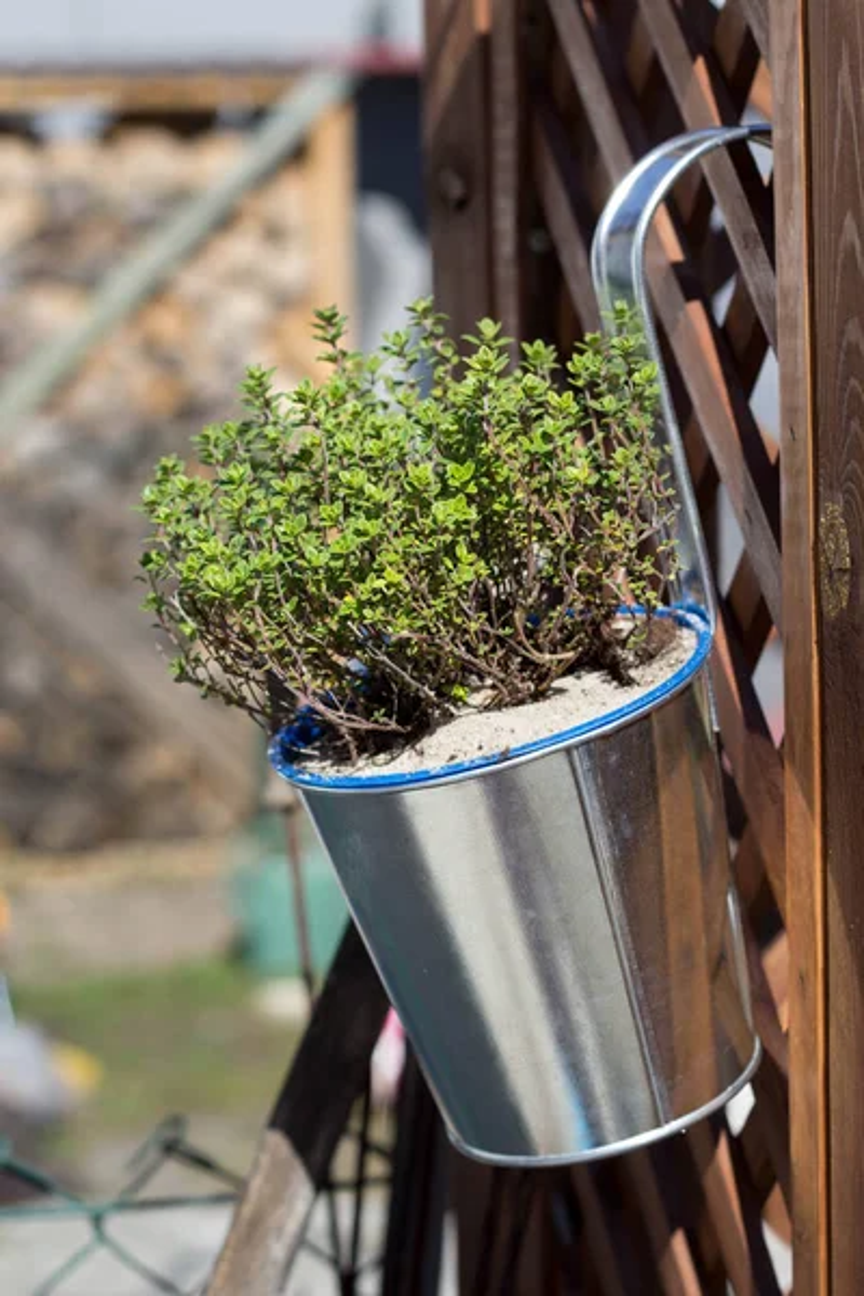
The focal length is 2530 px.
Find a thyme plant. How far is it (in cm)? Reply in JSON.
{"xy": [415, 530], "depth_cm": 84.0}
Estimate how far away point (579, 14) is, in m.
1.002
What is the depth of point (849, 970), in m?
0.850
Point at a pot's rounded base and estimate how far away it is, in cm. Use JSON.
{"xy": [623, 1141], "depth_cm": 86.5}
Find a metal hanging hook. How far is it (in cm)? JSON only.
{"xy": [631, 292], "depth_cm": 87.5}
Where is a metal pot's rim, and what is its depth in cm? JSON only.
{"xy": [521, 750], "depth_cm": 81.8}
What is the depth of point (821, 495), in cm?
84.1
